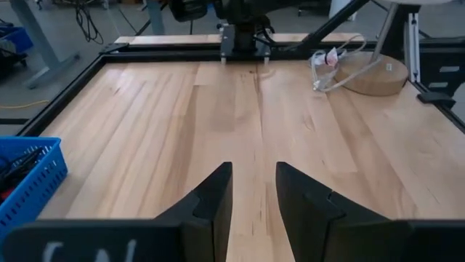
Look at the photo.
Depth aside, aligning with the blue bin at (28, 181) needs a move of 25 centimetres to the left and 9 centimetres down.
